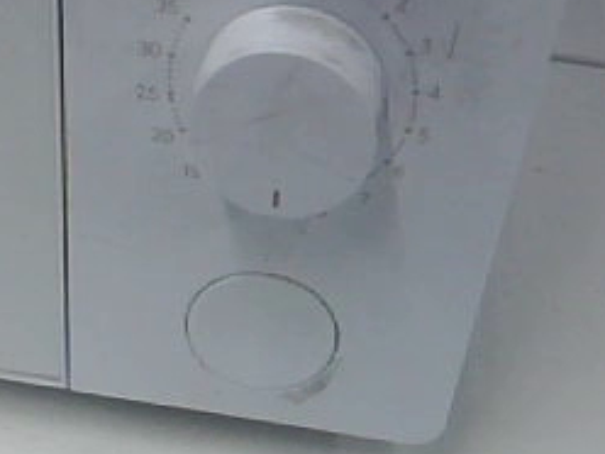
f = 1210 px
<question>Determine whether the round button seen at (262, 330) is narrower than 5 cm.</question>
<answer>yes</answer>
